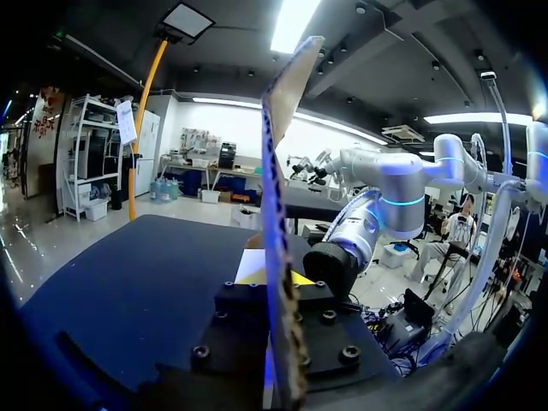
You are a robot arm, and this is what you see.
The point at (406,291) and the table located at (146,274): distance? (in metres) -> 1.19 m
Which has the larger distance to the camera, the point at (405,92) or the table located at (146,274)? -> the point at (405,92)
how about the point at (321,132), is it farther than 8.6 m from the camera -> no
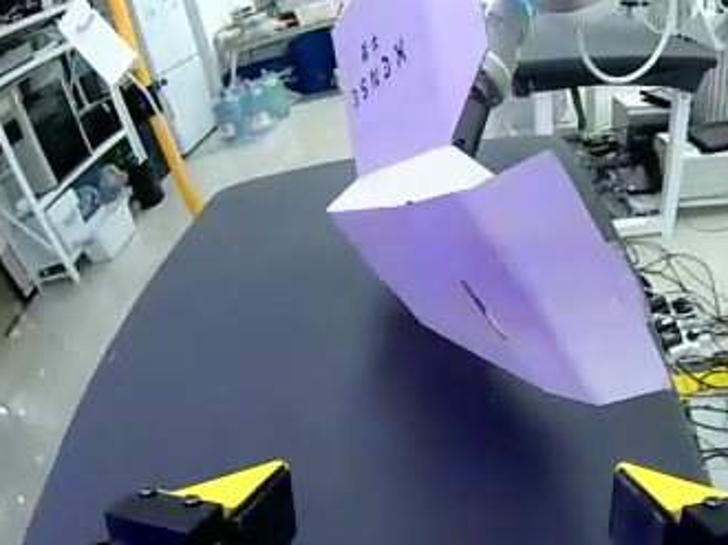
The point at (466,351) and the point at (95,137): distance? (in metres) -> 3.62 m
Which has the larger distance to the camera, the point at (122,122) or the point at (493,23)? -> the point at (122,122)
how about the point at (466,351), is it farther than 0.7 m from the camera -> no
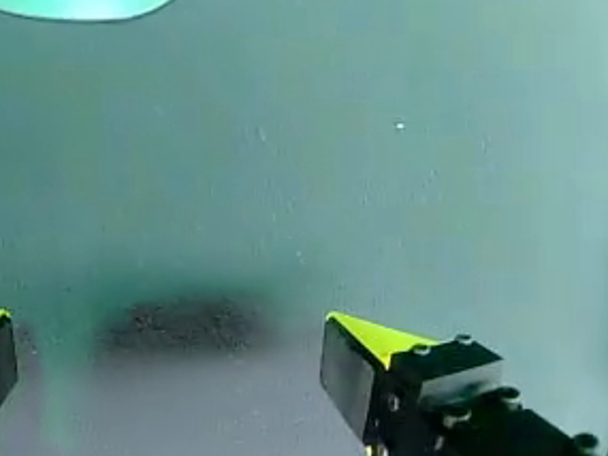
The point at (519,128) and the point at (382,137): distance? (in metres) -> 0.07 m
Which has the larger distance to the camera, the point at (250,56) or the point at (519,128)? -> the point at (519,128)
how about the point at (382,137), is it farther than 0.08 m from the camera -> yes
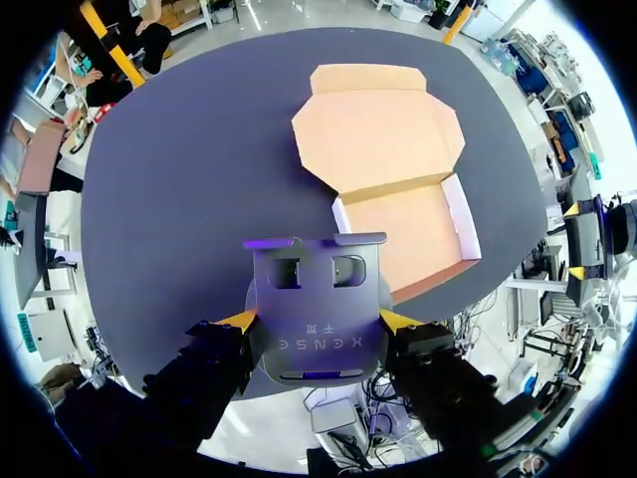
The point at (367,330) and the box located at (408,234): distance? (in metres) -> 0.23 m
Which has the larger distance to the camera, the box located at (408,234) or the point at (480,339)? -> the point at (480,339)
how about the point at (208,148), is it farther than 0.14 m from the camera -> yes
